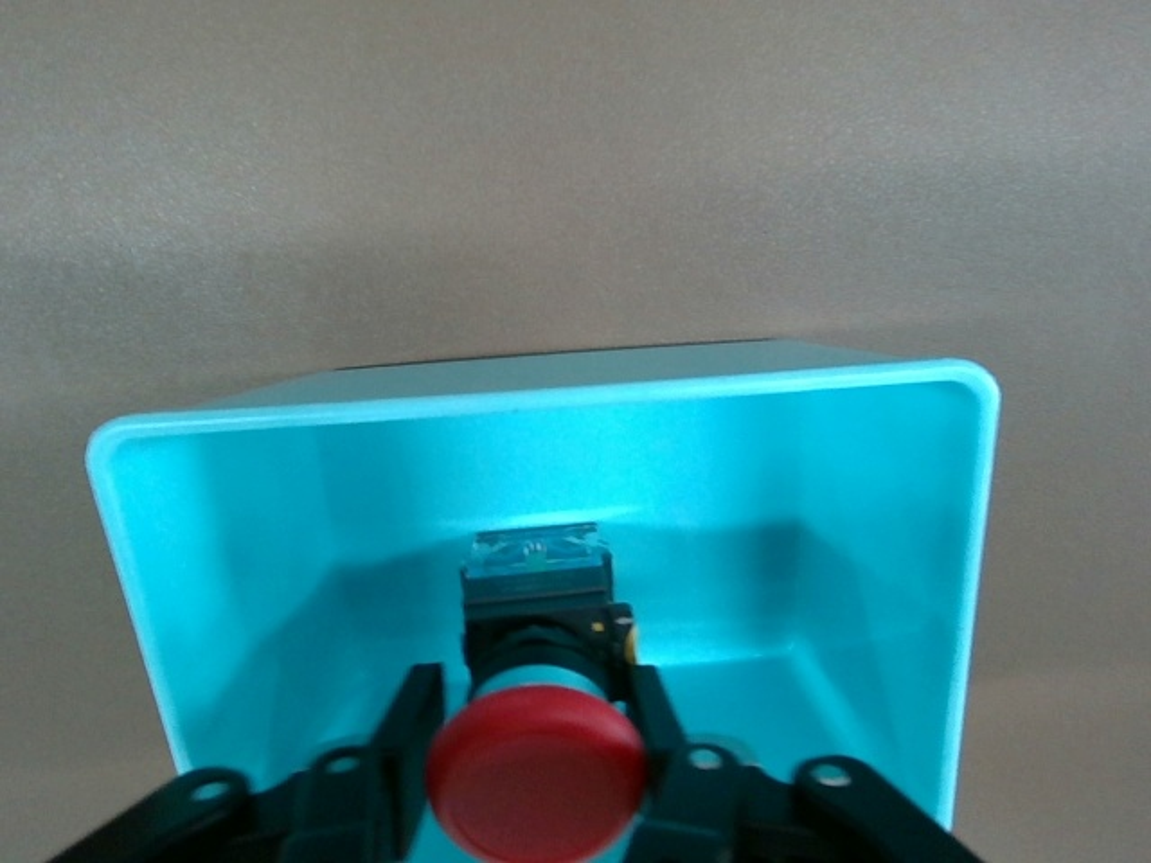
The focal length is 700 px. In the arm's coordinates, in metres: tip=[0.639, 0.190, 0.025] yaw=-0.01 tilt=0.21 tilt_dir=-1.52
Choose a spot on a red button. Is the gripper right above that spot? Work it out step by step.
Red button: pixel (542, 782)
Spot straight below the gripper: (543, 611)
Offset right in the image ~ 0.003 m
Offset up in the image ~ 0.017 m, after correcting for the viewing angle (in raw pixels, the point is below the landing spot)
Image right, in the arm's axes = (cos(yaw), sin(yaw)) = (cos(-0.01), sin(-0.01)) = (1.000, -0.010)
Image up, in the arm's axes = (-sin(yaw), cos(yaw)) = (0.010, 1.000)
Move = offset right * image right + offset up * image up = 0.003 * (1.000, -0.010) + 0.017 * (0.010, 1.000) = (0.003, 0.017) m
New position = tip + move = (0.639, 0.190) + (0.003, 0.017) = (0.642, 0.207) m
Distance to move = sqrt(0.003**2 + 0.017**2) = 0.017 m
Lined up (within 0.02 m)? 0.017 < 0.02, so yes
